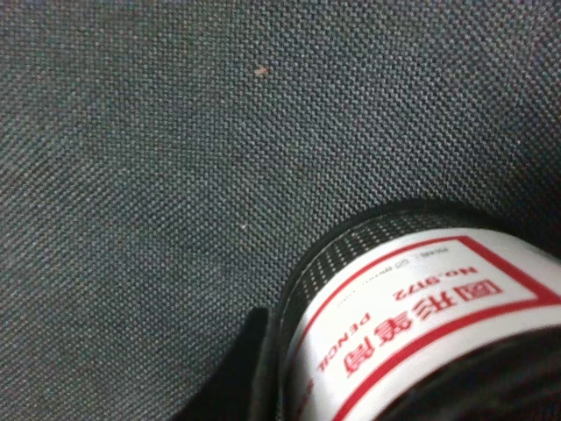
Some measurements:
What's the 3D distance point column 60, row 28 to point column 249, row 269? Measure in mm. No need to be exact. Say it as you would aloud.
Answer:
Eighty-nine millimetres
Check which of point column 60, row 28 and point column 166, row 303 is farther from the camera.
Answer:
Point column 166, row 303
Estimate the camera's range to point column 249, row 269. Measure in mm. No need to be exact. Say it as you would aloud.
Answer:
One hundred sixty-eight millimetres
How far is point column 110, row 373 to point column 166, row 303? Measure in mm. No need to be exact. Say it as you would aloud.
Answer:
Thirty-four millimetres
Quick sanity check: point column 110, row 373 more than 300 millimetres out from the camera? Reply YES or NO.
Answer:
NO
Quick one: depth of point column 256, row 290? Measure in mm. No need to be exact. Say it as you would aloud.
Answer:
One hundred seventy millimetres
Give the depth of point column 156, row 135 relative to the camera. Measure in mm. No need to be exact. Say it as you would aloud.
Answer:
One hundred fifty-eight millimetres
